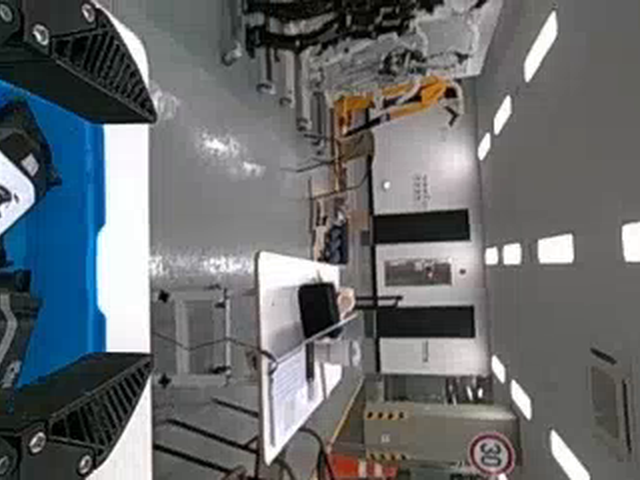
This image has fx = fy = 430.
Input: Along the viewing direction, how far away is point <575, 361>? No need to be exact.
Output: Its depth is about 4.6m.
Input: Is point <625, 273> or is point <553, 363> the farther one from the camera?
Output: It would be point <553, 363>.
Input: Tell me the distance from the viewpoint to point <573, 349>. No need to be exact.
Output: The camera is 4.6m from point <573, 349>.
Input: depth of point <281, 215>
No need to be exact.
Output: Close to 3.8m.
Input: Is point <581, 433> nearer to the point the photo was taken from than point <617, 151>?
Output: no
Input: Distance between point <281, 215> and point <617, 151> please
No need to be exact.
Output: Somewhere around 2.8m.
